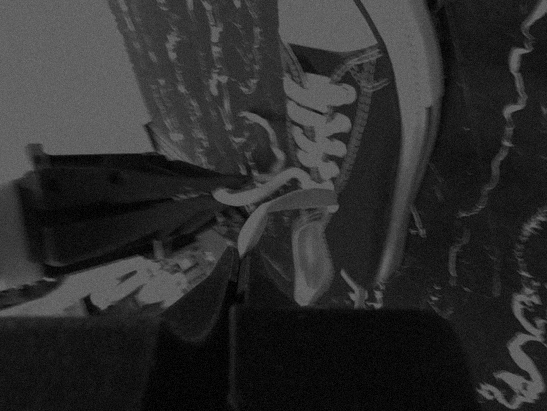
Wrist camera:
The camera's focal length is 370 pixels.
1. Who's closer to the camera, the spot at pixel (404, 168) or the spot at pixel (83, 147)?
The spot at pixel (404, 168).
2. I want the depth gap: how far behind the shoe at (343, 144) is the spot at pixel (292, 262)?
28.9 centimetres.
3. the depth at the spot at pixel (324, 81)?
19.3 centimetres.
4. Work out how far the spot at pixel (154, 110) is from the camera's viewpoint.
70.2 centimetres.
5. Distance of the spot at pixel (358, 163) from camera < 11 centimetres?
Nope.
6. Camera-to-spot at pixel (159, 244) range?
26.0 centimetres.
